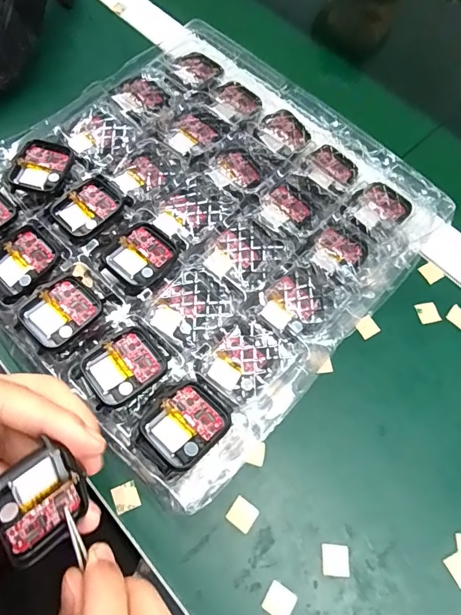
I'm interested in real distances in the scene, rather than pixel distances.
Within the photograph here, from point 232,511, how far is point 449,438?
0.154m

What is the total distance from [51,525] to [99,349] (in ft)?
0.310

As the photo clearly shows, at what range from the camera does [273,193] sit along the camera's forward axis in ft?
1.028

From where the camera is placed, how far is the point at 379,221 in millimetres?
331

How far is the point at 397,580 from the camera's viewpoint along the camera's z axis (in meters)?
0.281

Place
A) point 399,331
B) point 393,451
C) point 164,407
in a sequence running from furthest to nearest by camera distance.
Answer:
1. point 399,331
2. point 393,451
3. point 164,407

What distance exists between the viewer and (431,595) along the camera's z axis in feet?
0.922

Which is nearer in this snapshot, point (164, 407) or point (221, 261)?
point (164, 407)

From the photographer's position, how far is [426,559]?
286 millimetres

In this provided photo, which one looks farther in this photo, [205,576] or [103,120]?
[103,120]

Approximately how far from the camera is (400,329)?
0.342m

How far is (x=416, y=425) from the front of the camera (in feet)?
1.036

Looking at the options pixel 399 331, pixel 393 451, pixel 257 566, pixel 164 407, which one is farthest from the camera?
pixel 399 331

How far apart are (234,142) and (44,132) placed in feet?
0.478

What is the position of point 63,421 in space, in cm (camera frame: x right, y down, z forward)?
(-7.1, 4.7, 18.1)

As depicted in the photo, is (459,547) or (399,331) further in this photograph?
(399,331)

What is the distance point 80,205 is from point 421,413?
276 millimetres

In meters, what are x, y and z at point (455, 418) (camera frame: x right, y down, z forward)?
(0.152, 0.074, 0.321)

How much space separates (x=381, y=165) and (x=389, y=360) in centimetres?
14.7

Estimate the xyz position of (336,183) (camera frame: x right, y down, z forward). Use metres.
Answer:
(0.080, -0.097, 0.337)

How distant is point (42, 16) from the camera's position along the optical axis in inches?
15.38

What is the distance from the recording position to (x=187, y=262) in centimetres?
28.1

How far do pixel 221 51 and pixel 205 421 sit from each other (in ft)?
1.025
